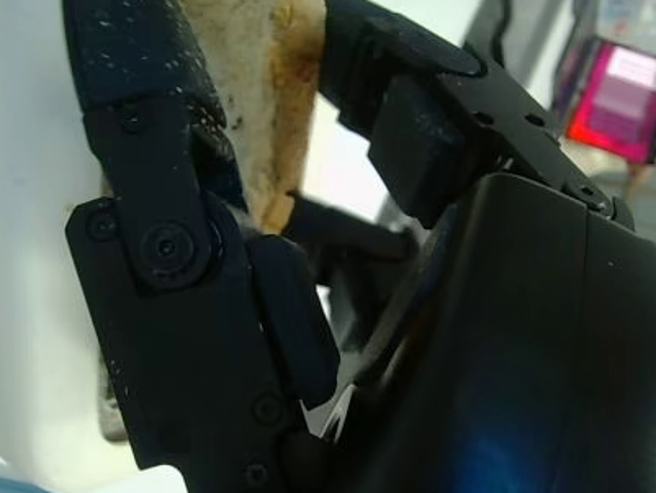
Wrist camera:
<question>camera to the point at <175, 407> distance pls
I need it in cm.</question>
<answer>around 6.9 centimetres</answer>
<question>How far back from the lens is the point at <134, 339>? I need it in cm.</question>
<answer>around 7.1 centimetres</answer>
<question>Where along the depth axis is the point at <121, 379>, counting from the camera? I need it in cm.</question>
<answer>around 7.0 centimetres</answer>
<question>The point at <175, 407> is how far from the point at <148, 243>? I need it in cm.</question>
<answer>around 2.4 centimetres</answer>
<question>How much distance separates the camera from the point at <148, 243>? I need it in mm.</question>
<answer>around 72 millimetres</answer>
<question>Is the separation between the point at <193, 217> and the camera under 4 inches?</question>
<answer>yep</answer>
